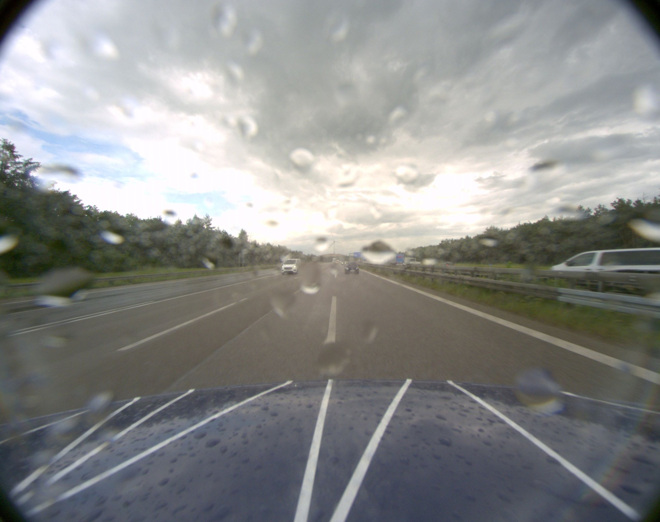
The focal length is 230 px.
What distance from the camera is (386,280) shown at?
17678 millimetres

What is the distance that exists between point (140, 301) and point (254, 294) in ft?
17.0

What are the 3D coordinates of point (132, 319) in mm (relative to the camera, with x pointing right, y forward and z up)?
(-6355, 7394, -1776)

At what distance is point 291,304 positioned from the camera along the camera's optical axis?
903 centimetres

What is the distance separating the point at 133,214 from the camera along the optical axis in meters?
53.4

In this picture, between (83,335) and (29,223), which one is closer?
(83,335)

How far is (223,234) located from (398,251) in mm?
57096

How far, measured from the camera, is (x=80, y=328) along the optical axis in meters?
6.58

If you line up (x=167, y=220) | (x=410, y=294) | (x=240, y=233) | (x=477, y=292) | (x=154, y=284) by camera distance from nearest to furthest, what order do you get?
1. (x=477, y=292)
2. (x=410, y=294)
3. (x=154, y=284)
4. (x=167, y=220)
5. (x=240, y=233)

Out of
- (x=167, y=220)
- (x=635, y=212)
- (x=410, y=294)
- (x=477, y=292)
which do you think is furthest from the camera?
(x=167, y=220)

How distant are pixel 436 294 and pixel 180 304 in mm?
11184

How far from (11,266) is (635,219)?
3509 inches

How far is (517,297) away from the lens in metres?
6.57

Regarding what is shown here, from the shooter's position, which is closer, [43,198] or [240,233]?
[43,198]

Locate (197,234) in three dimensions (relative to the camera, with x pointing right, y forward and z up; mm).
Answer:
(-29775, 51512, 6343)

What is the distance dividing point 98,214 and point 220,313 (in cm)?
5798

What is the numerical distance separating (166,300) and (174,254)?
4937 cm

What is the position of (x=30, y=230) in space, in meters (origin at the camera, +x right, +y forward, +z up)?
(-31.24, 24.10, 3.43)

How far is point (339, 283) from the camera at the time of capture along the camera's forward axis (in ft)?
55.9

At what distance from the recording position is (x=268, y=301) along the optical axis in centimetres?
984

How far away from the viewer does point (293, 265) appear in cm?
2951

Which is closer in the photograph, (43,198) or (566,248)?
(43,198)

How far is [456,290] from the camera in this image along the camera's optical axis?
32.9ft
